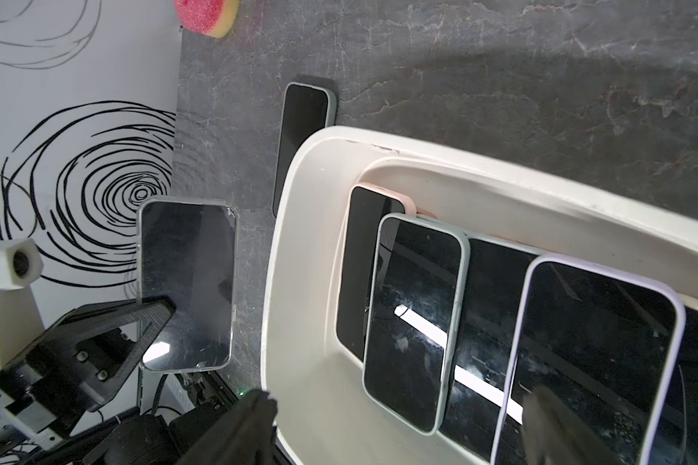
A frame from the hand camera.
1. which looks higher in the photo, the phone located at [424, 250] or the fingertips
The phone located at [424, 250].
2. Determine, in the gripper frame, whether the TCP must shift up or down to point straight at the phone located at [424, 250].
Down.
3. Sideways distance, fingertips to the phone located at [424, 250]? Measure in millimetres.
16 millimetres right.
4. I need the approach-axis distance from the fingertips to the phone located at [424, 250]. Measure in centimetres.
14.1 centimetres.
